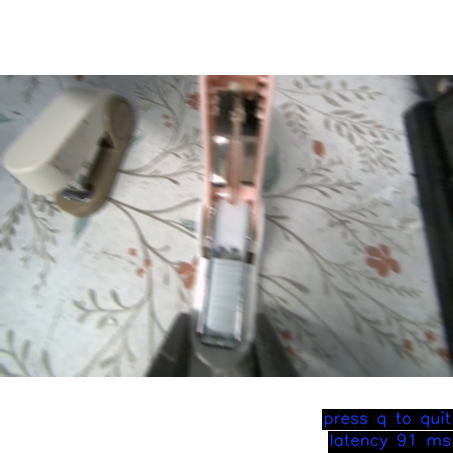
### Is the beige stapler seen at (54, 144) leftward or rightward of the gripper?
left

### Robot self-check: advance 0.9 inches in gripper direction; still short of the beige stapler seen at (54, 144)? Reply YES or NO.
YES

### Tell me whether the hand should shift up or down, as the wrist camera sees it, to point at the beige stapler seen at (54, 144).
up

